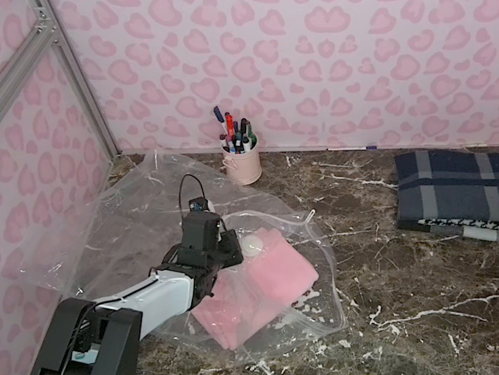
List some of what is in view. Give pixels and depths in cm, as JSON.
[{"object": "houndstooth black white blanket", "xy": [494, 225], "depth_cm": 101.2}, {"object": "navy blue plaid blanket", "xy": [473, 184], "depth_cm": 103.7}, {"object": "clear plastic vacuum bag", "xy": [281, 290], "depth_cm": 95.7}, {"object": "blue capped pen", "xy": [216, 110], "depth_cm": 108.8}, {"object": "pink fleece blanket", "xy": [273, 275], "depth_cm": 97.3}, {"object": "pink metal pen cup", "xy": [245, 170], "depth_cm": 112.5}]
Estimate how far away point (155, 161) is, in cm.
118.0
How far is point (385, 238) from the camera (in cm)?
105.4
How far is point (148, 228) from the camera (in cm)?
107.5
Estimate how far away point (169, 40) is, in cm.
101.7
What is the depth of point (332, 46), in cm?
103.8
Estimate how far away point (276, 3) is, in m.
0.961
